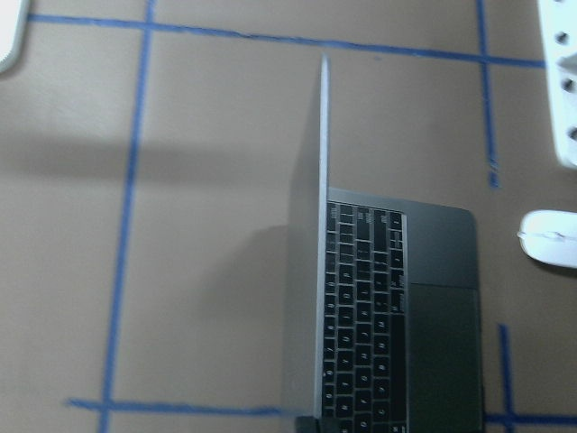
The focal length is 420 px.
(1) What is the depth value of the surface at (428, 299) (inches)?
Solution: 17 inches
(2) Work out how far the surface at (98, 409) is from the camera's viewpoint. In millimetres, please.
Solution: 395 millimetres
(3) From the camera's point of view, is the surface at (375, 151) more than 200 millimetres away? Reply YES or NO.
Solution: YES
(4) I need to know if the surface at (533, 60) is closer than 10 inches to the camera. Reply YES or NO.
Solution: NO
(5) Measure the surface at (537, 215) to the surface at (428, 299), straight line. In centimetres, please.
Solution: 16 centimetres
